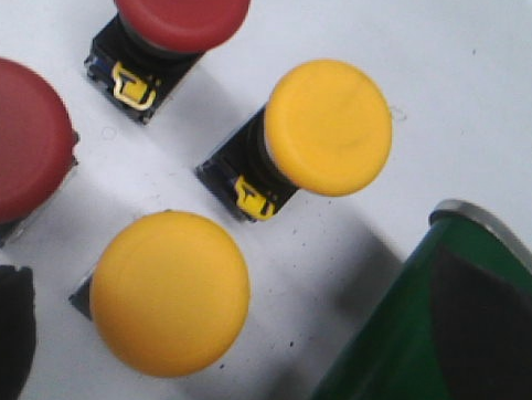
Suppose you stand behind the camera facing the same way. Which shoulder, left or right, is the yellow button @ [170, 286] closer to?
left
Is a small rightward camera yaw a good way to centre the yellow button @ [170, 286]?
no
